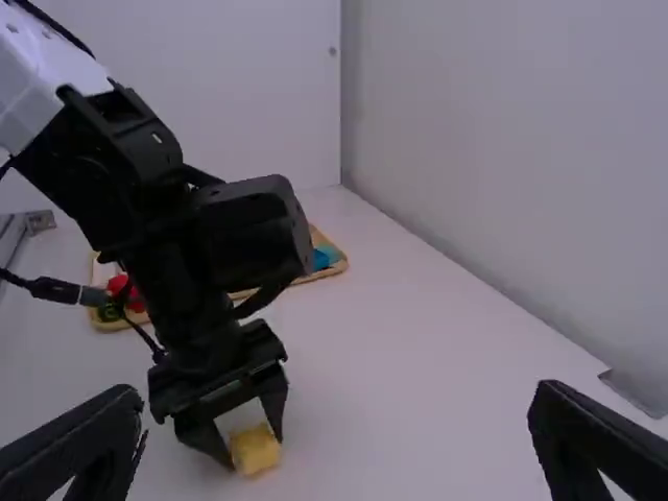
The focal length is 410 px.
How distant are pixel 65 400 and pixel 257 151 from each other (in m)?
0.633

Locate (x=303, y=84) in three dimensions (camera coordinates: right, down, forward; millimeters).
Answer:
(-70, -376, 894)

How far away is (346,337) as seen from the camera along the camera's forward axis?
513 millimetres

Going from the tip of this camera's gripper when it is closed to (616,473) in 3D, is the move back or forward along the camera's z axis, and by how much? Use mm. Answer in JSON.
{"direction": "back", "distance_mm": 28}

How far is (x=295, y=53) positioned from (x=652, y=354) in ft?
2.640

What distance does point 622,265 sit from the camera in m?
0.460

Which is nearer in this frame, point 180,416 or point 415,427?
point 180,416

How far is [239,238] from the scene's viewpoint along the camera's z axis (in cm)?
24.7

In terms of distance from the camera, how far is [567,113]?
486mm

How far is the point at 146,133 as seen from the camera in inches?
9.64

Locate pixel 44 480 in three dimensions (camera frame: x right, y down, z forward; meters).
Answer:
(-0.047, 0.036, 0.065)

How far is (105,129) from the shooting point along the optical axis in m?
0.214

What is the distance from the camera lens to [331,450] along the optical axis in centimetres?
37.1

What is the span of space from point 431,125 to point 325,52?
33.5 centimetres

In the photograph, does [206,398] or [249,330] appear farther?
[249,330]

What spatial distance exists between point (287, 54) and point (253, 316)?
1.938 ft

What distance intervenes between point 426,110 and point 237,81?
0.392 meters

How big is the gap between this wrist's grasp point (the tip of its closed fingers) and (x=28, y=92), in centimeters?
22.1

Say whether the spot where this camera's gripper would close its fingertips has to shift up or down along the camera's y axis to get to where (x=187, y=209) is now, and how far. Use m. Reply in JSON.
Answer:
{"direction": "up", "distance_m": 0.062}

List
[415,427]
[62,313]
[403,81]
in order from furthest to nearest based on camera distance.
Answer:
[403,81], [62,313], [415,427]

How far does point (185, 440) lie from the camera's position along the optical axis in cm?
29.0

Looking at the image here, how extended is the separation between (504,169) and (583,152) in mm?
121

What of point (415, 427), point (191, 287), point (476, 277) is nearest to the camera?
point (191, 287)

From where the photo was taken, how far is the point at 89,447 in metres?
0.076

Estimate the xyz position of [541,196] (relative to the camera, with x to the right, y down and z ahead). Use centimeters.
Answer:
(27.3, -7.8, 54.1)

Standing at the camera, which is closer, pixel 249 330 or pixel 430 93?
pixel 249 330

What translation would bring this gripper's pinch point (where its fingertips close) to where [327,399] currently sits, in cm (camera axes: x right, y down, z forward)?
(-0.9, 11.4, 32.9)
